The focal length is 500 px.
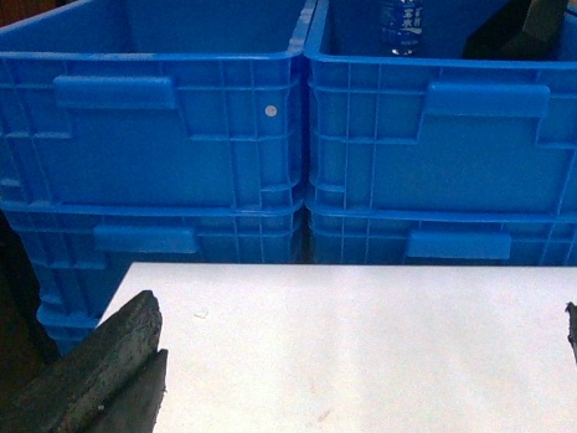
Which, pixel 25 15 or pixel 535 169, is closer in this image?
pixel 535 169

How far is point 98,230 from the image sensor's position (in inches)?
20.53

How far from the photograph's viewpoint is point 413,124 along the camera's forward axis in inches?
17.44

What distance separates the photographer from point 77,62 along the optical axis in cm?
43.2

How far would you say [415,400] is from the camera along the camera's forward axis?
37.6cm

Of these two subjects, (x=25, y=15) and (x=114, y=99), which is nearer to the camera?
(x=114, y=99)

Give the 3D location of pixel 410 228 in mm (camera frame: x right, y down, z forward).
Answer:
(123, 12, 504)

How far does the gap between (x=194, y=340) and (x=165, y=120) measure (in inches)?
7.65

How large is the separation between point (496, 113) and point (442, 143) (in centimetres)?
5.5

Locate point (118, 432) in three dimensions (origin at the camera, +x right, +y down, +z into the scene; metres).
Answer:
(-0.027, 0.035, 0.085)

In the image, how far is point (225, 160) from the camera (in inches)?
18.67

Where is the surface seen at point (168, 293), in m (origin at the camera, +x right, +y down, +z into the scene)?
(-0.113, 0.072, 0.488)

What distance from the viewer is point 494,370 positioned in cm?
39.5

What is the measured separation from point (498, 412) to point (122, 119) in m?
0.393

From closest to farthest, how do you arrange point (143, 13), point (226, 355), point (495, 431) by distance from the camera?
point (495, 431) → point (226, 355) → point (143, 13)

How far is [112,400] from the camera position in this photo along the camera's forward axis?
3.24 inches

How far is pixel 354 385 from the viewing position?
391 millimetres

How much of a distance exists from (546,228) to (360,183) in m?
0.197

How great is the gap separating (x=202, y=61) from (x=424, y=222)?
261 mm

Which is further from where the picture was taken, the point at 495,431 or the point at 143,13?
the point at 143,13

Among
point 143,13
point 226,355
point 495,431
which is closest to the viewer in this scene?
point 495,431

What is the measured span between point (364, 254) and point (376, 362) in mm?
145

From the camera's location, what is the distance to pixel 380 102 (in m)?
0.433
